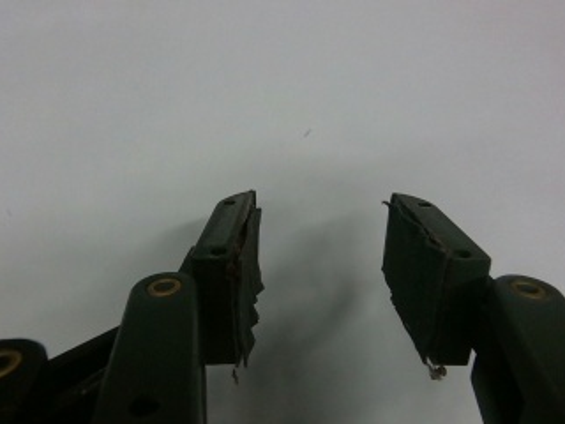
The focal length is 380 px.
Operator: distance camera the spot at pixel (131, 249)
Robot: 125 mm
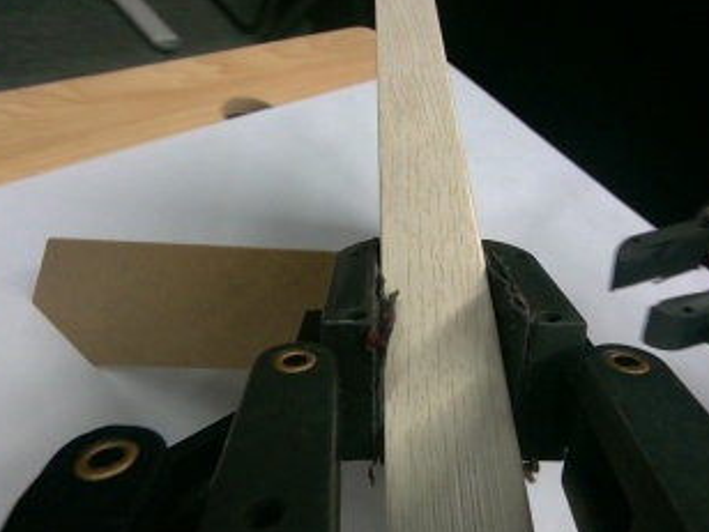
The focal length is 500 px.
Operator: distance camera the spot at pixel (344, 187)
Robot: 378 mm
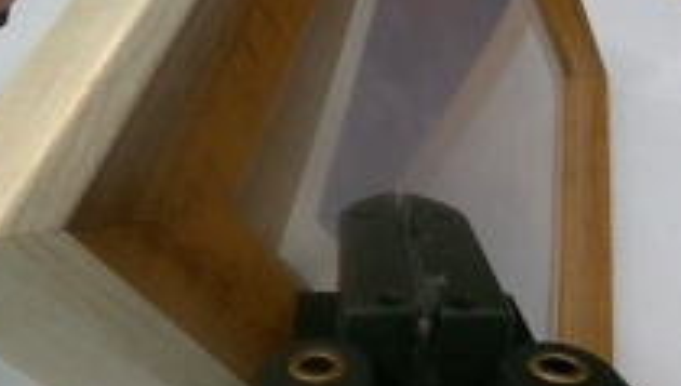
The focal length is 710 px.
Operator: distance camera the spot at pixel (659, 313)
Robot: 254 mm
